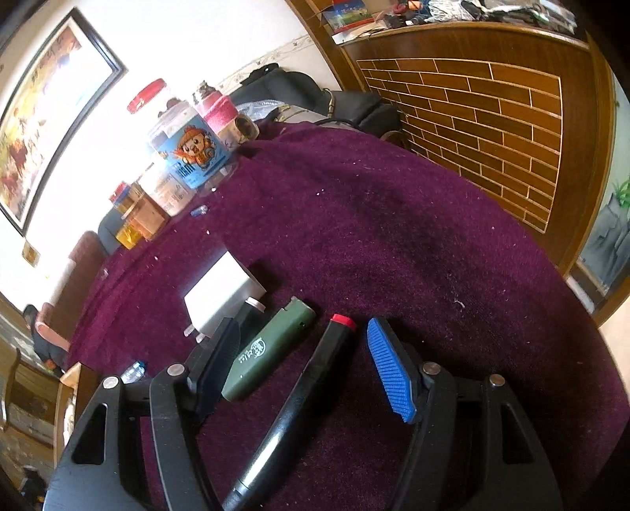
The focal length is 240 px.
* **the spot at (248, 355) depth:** 13.6 centimetres
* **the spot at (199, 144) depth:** 33.1 centimetres
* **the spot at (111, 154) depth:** 120.1 centimetres
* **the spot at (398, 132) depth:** 92.6 centimetres
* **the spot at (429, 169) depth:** 15.4 centimetres
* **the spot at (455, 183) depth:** 13.8 centimetres
